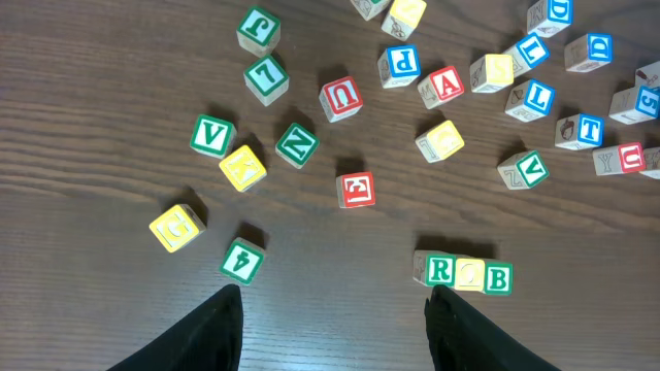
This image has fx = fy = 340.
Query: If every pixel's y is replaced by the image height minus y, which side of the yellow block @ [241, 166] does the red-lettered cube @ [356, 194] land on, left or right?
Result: right
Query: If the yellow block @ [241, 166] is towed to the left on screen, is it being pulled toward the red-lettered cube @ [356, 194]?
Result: no
